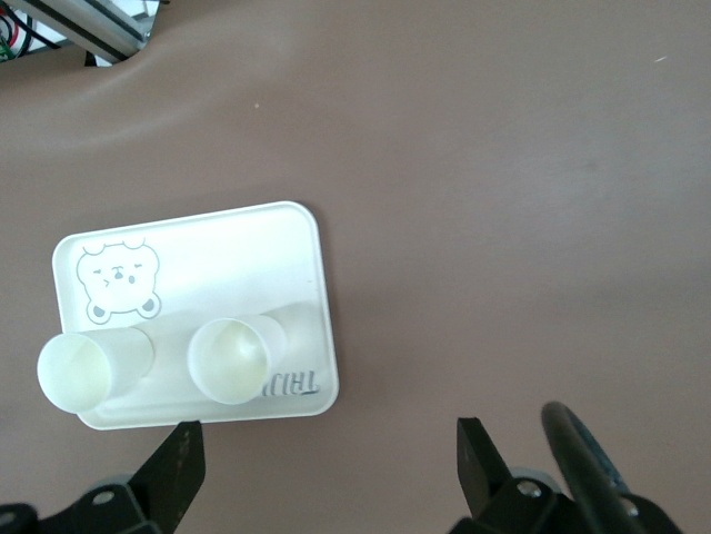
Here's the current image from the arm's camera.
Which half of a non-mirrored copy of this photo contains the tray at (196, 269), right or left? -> left
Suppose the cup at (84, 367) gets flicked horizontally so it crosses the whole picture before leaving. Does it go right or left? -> right
